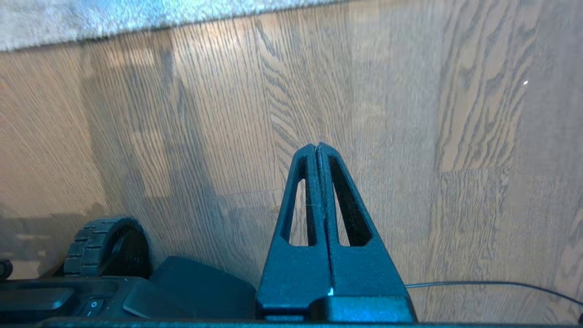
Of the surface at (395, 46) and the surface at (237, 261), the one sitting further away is the surface at (237, 261).
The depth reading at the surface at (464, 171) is 47.7 cm.
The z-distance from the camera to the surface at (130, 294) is 34.5 cm.
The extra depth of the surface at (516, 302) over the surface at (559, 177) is 11.6 cm.
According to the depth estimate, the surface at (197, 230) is 54.3 cm from the camera.
